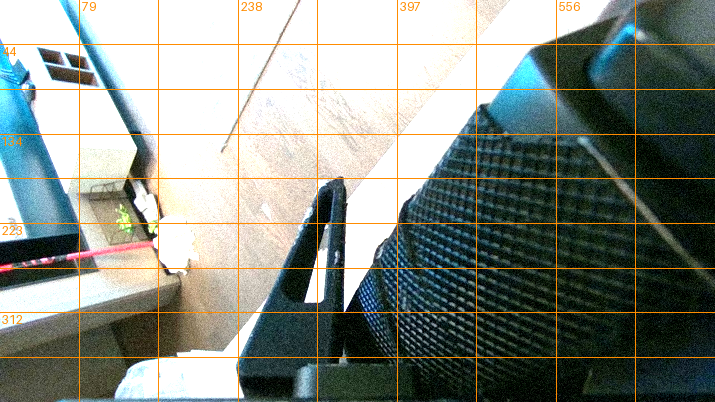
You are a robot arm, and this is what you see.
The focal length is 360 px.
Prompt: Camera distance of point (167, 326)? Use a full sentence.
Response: Point (167, 326) has a depth from the camera of 253 cm.

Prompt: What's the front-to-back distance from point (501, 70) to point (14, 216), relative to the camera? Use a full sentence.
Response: Behind point (501, 70), at a greater camera distance, sits point (14, 216), by 186 cm.

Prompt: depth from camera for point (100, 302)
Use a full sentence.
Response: The estimated depth of point (100, 302) from the camera is 197 cm.

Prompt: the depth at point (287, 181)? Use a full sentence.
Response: In camera coordinates, point (287, 181) has a depth of 171 cm.

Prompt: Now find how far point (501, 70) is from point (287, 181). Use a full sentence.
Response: Taking depth into account, point (287, 181) and point (501, 70) are 149 cm apart.

